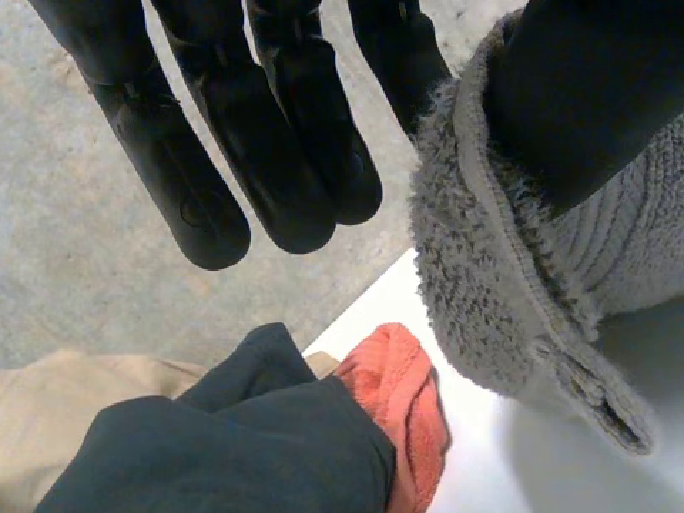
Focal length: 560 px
does the spot at (x=153, y=227) exceed 30 cm in distance from the camera
Yes
does the spot at (x=463, y=7) exceed 94 cm in distance from the camera
No
does the spot at (x=270, y=445) exceed 10 cm in distance from the camera
Yes
does the spot at (x=553, y=429) exceed 59 cm in distance from the camera
No
